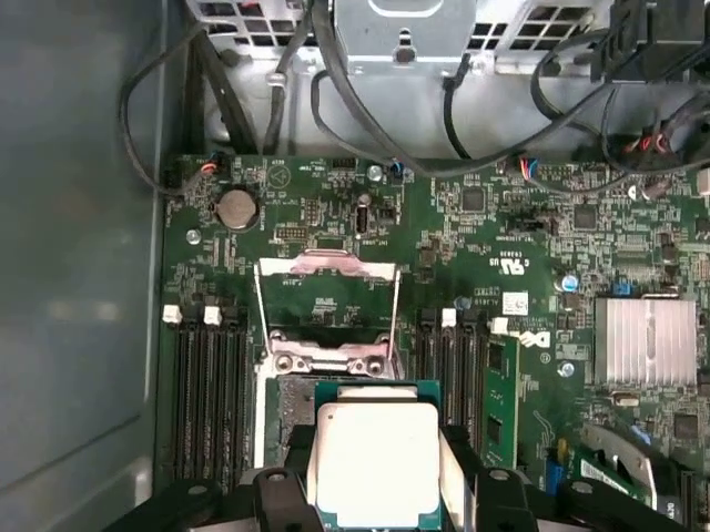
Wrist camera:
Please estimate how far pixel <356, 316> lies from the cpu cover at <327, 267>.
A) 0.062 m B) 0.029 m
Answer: B) 0.029 m
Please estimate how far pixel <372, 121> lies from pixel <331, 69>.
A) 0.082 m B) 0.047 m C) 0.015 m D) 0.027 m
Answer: D) 0.027 m
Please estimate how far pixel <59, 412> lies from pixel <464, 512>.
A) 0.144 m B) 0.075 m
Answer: A) 0.144 m
